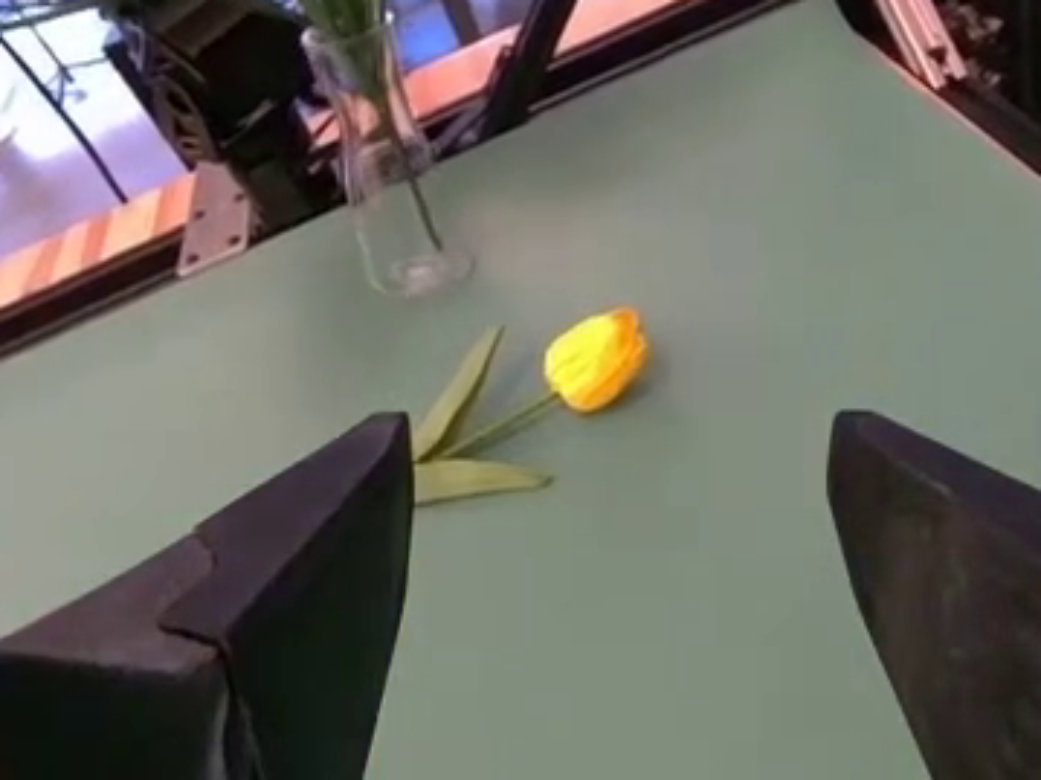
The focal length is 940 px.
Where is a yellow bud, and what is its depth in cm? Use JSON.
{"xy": [592, 358], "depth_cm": 39.5}
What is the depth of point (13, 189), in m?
3.073
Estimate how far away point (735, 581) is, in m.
0.330
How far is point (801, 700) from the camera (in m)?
0.293
